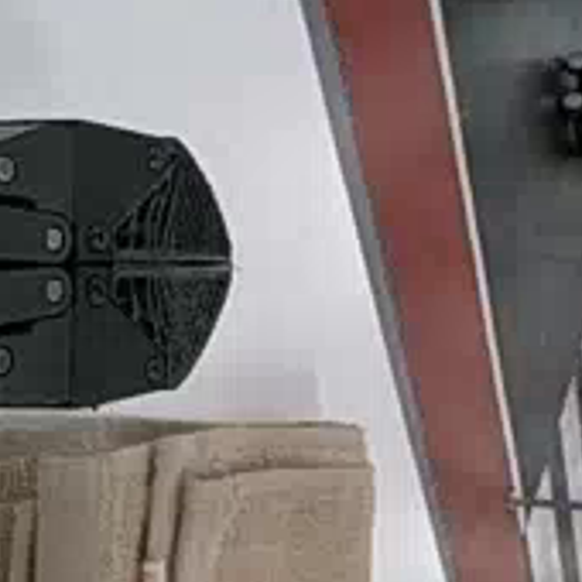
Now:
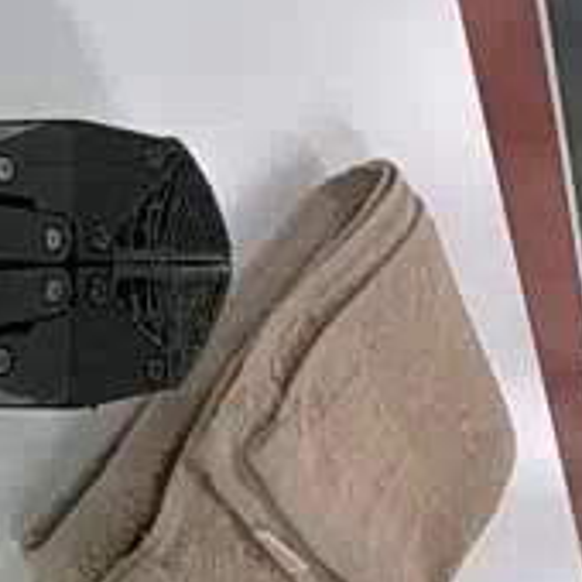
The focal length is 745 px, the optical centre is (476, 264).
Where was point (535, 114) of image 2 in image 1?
[453, 244]
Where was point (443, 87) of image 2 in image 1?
[346, 326]
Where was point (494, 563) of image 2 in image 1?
out of view
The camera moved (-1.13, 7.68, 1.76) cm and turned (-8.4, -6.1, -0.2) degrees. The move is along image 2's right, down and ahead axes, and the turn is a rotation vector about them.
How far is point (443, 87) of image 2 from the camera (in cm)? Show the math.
In image 1: (346, 326)
Lens distortion: small
Corrected for the turn = (346, 326) rotated by (8.4, 6.1, 0.2) degrees = (427, 216)
Parallax in y = 216 - 87 = 129 px
Pixels from centre = 216 - 264 = -48 px
Depth = (focal length * move down - pixels from centre * move ahead) / parallax = (745 * 7.68 - (-48) * 1.76) / 129 = (5721.6 - (-84.48)) / 129 = 5806.08 / 129 = 45.0 cm
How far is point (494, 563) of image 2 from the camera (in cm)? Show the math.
In image 1: out of view, so can't triangulate
Depth by eye ≈ 53.7 cm
